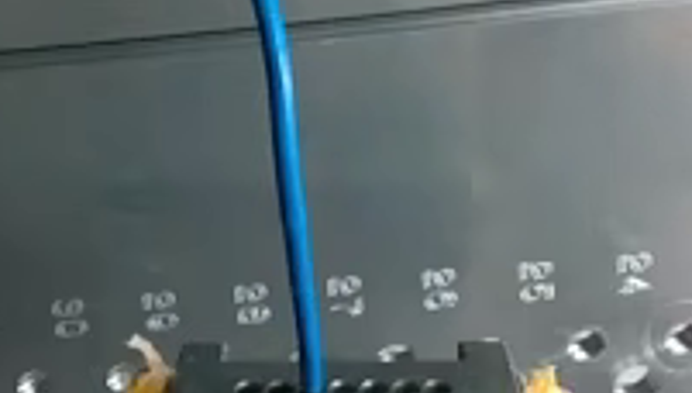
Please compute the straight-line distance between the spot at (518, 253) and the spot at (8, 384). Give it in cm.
11.5
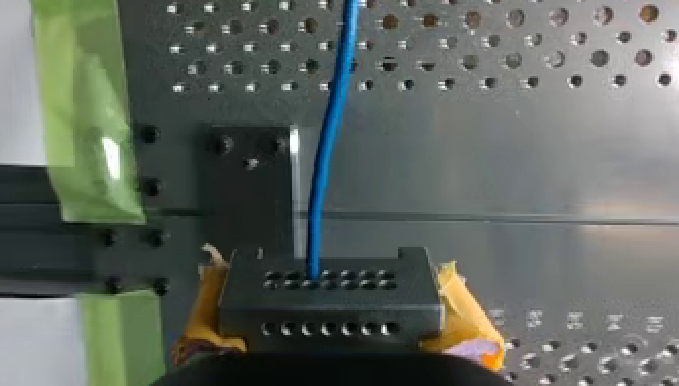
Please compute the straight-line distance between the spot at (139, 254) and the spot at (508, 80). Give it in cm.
22.6
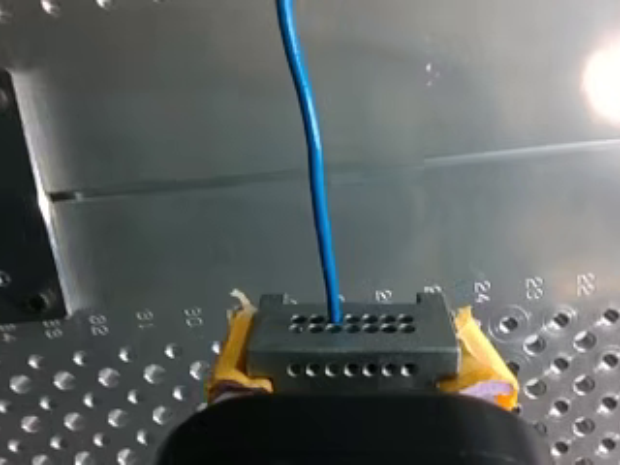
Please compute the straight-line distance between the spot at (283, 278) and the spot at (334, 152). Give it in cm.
5.5
